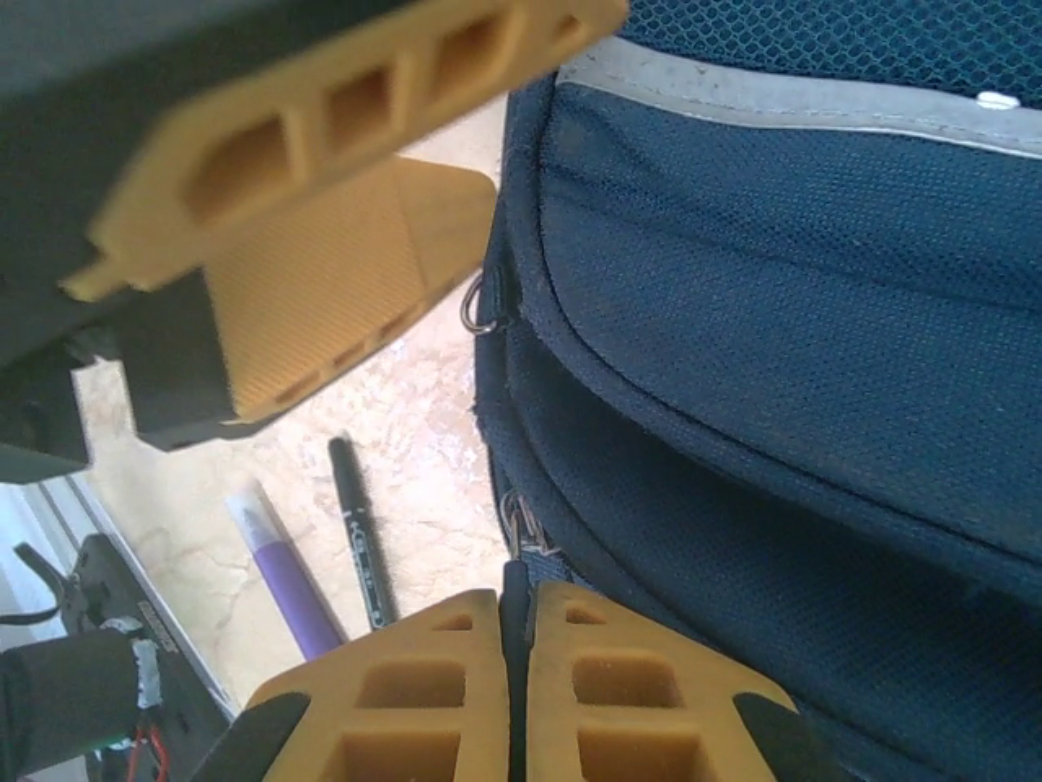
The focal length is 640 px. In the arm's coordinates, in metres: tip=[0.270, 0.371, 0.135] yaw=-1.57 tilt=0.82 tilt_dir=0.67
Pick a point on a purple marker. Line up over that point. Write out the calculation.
Purple marker: at (313, 628)
Going straight down, the gripper lands at: (743, 547)
Gap right in the picture ≈ -0.186 m
Gap up in the picture ≈ -0.045 m
Picture right, in the arm's axes = (cos(yaw), sin(yaw)) = (cos(-1.57), sin(-1.57)) = (0.001, -1.000)
Picture up, in the arm's axes = (-sin(yaw), cos(yaw)) = (1.000, 0.001)
Move = gap right × picture right + gap up × picture up = -0.186 × (0.001, -1.000) + (-0.045) × (1.000, 0.001) = (-0.045, 0.186) m
Target = tip + move = (0.270, 0.371) + (-0.045, 0.186) = (0.225, 0.557) m
Distance to move = √((-0.045)² + 0.186²) = 0.191 m
Lined up already (within 0.02 m)? 0.191 ≥ 0.02, so no
